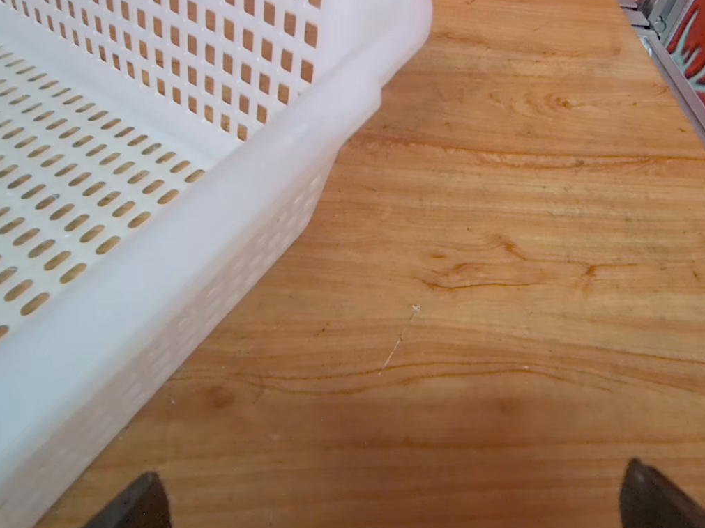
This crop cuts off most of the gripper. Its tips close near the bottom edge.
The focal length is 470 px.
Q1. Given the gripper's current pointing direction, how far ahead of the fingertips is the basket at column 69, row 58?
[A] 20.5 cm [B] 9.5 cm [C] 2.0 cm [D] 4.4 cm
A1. [A]

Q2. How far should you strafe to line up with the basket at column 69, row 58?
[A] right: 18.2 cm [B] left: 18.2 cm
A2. [B]

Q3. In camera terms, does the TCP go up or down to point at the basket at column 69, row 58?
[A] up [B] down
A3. [A]

